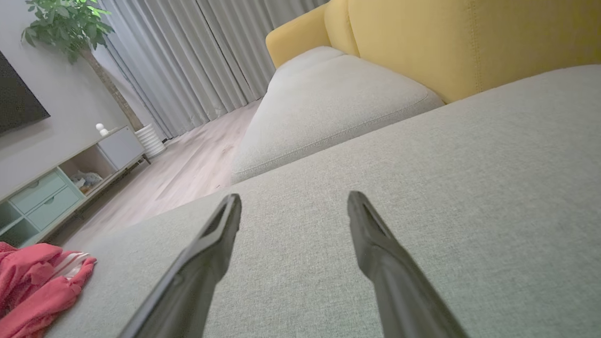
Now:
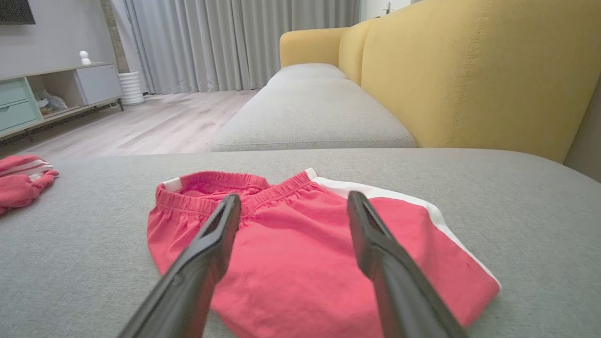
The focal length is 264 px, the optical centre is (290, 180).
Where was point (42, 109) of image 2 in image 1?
[82, 188]
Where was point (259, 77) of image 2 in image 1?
[259, 86]
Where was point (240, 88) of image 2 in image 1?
[246, 103]
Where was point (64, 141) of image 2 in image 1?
[110, 210]
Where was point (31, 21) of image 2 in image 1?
[47, 115]
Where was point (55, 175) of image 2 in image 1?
[93, 262]
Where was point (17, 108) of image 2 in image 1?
[61, 196]
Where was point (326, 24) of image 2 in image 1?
[305, 9]
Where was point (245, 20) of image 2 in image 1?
[227, 38]
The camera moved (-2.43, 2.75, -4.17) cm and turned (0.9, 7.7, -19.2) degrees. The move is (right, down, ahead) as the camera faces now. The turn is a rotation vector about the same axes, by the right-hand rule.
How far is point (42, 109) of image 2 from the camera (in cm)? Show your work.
In image 1: (82, 188)
Lens distortion: too large to triangulate
Estimated depth ≈ 210.3 cm
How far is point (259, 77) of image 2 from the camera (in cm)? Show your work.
In image 1: (259, 86)
Lens distortion: small
Corrected for the turn = (259, 86) rotated by (-0.9, -7.7, 19.2) degrees = (256, 78)
Parallax in x = 256 - 259 = -3 px, too small to triangulate
Estimated depth ≈ 366.5 cm
